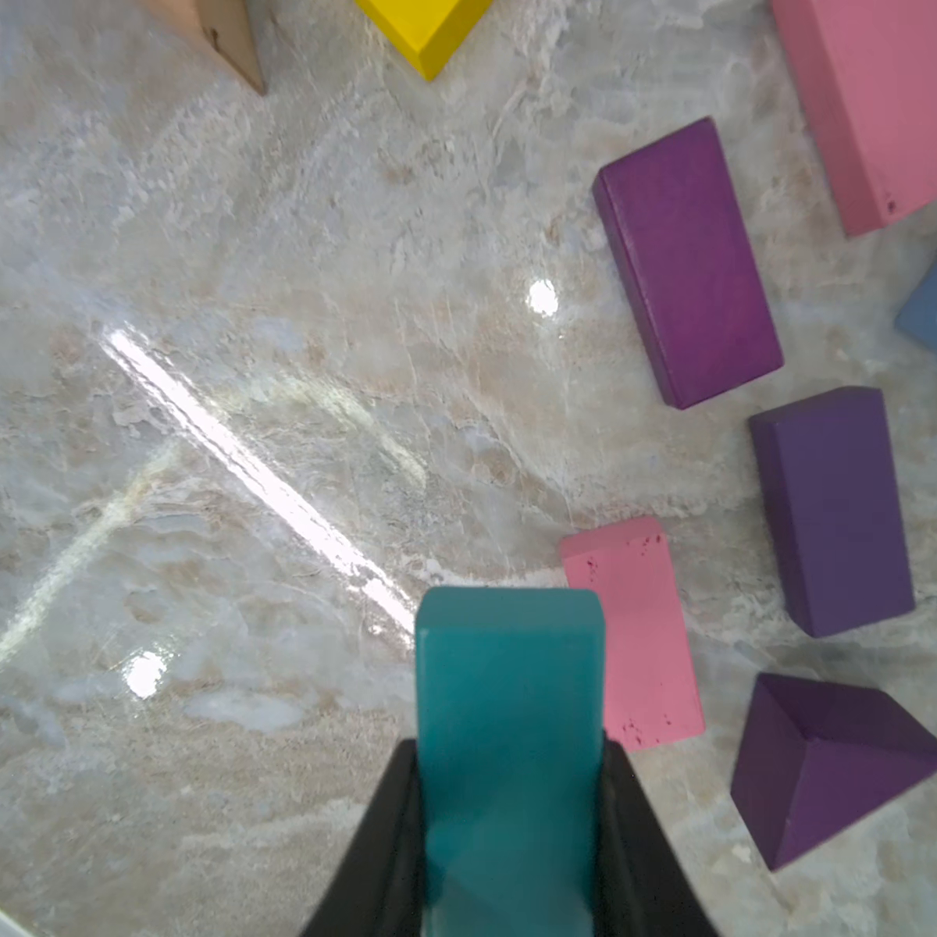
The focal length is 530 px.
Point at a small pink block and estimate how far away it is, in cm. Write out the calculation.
Pixel: (618, 561)
Endpoints: (608, 525), (663, 743)
Apparent size = √((663 - 608)² + (743 - 525)²) = 225 px
Actual size ≈ 6.4 cm
Distance from the camera = focal length · actual size / apparent size = 530 · 6.4 / 225 = 15.1 cm
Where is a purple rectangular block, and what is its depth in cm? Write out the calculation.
Pixel: (665, 193)
Endpoints: (624, 286), (750, 245)
Apparent size = √((750 - 624)² + (286 - 245)²) = 133 px
Actual size ≈ 3.2 cm
Distance from the camera = focal length · actual size / apparent size = 530 · 3.2 / 133 = 12.8 cm
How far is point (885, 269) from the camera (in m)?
0.145
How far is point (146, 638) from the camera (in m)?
0.166
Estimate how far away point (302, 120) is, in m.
0.139
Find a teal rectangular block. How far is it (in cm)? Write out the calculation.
Pixel: (509, 646)
Endpoints: (418, 762), (600, 762)
Apparent size = 600 - 418 = 182 px
Actual size ≈ 2.8 cm
Distance from the camera = focal length · actual size / apparent size = 530 · 2.8 / 182 = 8.2 cm
